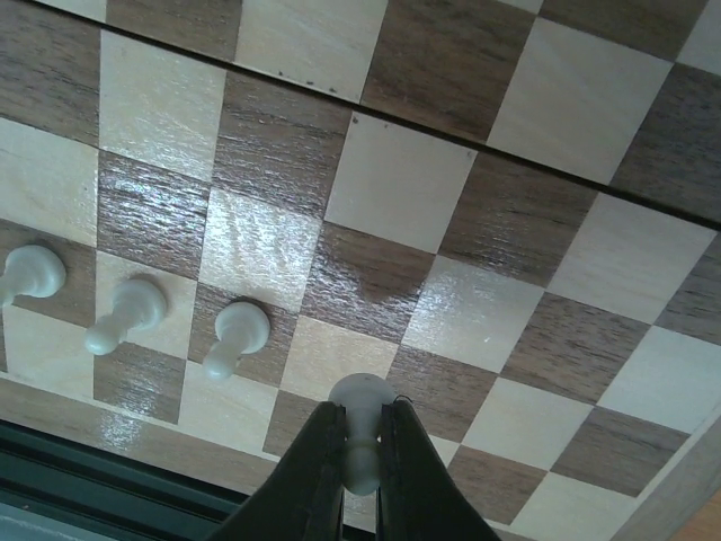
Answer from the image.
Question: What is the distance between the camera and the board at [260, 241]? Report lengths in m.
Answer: 0.120

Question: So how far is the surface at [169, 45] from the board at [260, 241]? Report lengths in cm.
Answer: 5.1

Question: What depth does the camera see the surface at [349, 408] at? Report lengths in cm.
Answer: 9.3

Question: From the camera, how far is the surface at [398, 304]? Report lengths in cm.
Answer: 12.3

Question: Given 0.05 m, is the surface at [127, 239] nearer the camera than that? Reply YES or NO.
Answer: NO

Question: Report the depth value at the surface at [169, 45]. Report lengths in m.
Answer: 0.101

